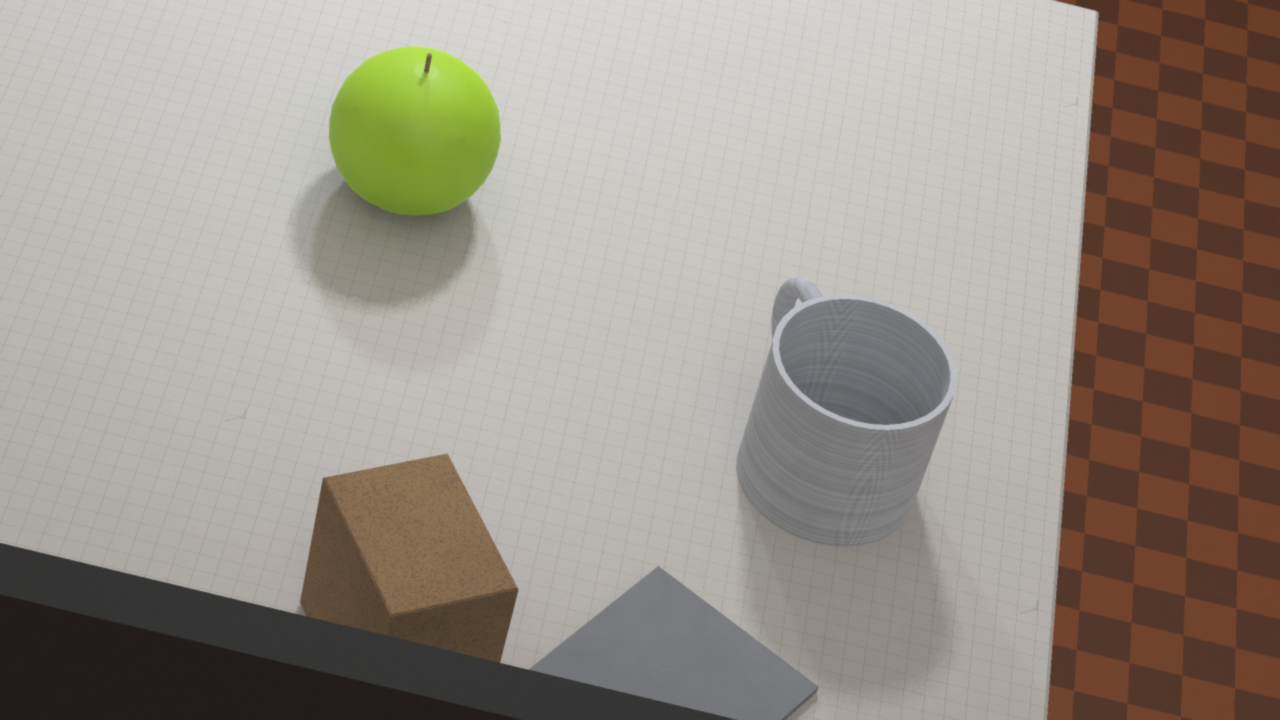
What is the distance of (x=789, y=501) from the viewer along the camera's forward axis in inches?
59.82

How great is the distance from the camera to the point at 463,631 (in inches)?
54.00

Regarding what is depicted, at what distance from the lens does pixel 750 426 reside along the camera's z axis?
153.2 centimetres

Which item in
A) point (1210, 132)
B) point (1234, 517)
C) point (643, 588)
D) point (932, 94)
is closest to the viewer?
point (643, 588)

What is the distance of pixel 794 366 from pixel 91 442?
326mm

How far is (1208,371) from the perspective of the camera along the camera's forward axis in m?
2.601

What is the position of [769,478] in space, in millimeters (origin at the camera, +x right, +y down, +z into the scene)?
(59, 54, 1521)

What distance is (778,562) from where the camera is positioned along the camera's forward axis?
1.517 metres

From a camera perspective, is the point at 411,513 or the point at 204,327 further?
the point at 204,327

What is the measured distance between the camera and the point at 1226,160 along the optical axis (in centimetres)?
279.2

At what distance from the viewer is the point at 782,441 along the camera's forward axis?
1.503m

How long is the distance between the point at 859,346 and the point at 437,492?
10.00 inches

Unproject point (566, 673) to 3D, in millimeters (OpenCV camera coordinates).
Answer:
(-32, 135, 1441)

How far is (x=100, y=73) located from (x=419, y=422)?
0.892ft

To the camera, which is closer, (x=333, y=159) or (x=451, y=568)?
(x=451, y=568)

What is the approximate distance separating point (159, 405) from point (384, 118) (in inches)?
7.07

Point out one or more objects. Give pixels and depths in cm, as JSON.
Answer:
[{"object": "box", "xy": [409, 559], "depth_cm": 136.6}, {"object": "tile", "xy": [679, 655], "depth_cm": 146.1}]

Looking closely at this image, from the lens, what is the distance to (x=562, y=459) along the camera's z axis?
153.7cm
